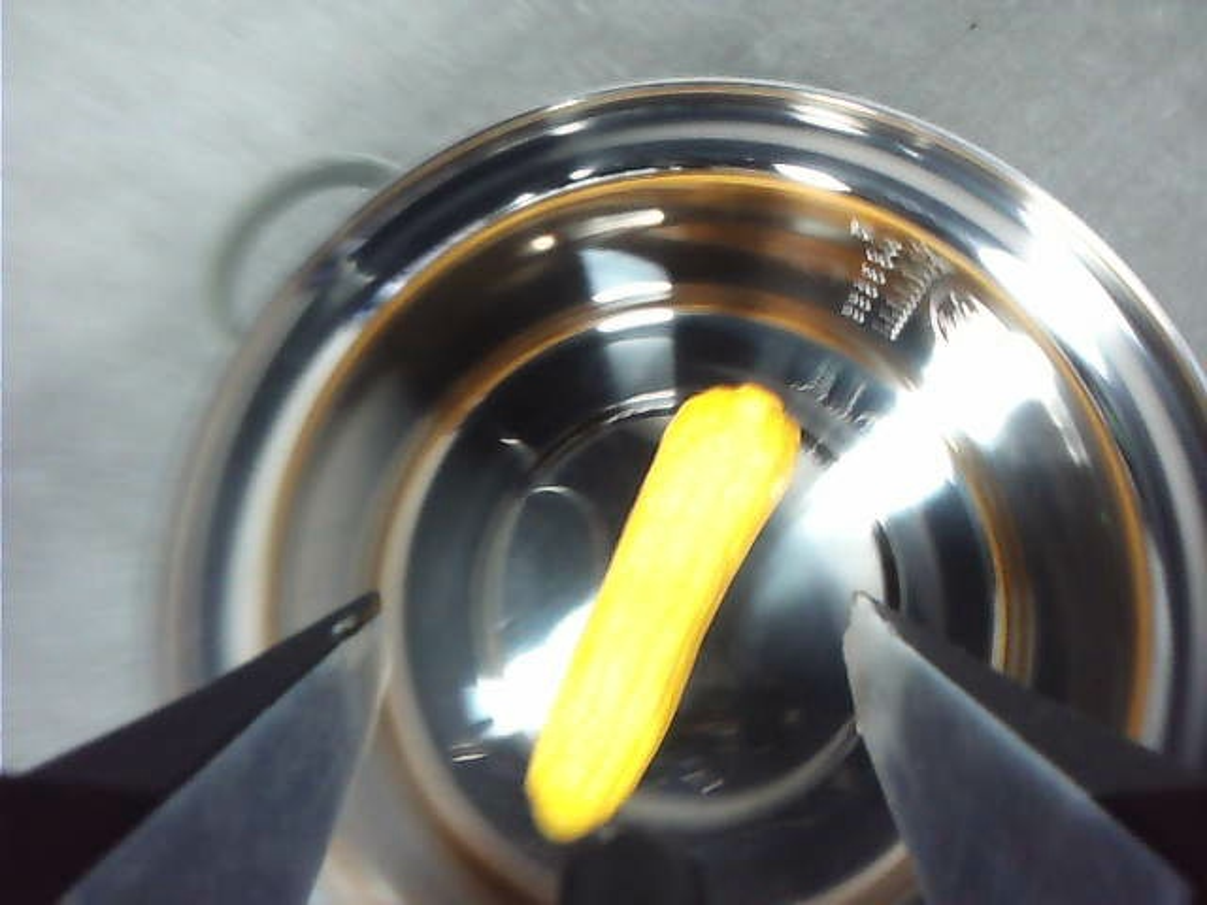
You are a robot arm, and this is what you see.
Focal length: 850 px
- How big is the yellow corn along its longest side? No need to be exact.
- 14 centimetres
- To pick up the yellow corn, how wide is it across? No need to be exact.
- 3 centimetres
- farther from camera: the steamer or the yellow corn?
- the yellow corn
